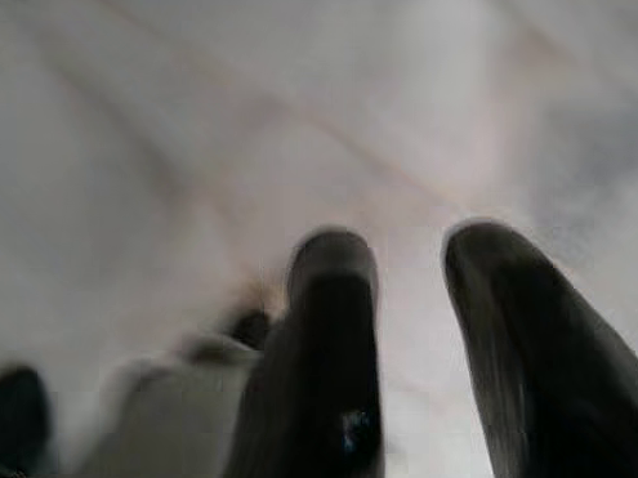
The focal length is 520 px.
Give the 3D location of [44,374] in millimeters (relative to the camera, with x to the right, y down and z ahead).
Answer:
(-330, 163, 638)

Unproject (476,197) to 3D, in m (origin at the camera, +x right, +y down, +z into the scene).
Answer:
(0.201, -0.053, 0.652)

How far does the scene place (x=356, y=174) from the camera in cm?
65.2

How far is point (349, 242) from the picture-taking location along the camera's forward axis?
0.093 meters

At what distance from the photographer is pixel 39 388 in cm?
62.9

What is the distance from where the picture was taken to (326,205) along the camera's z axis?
64.8cm

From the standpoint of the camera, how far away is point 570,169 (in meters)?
0.667

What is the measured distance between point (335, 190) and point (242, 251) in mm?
138

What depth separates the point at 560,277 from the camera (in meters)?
0.072

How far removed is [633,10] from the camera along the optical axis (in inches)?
30.27

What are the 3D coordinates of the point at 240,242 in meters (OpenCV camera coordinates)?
(-0.097, 0.004, 0.646)

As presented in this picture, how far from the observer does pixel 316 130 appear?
658 mm

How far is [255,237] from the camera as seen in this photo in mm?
646
